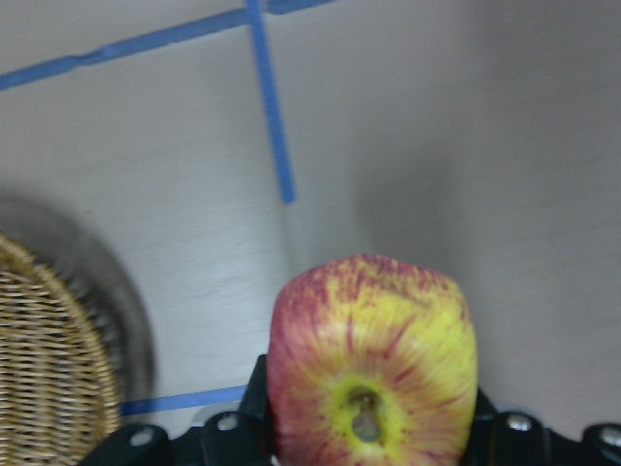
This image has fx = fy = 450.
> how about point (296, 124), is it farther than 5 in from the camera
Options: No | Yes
Yes
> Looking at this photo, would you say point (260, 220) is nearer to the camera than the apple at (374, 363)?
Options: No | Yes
No
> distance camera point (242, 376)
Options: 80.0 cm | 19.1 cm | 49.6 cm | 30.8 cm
30.8 cm
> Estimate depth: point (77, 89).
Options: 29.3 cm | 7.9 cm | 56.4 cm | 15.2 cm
29.3 cm
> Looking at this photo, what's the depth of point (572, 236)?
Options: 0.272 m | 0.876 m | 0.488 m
0.272 m
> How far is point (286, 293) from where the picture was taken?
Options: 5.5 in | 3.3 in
5.5 in
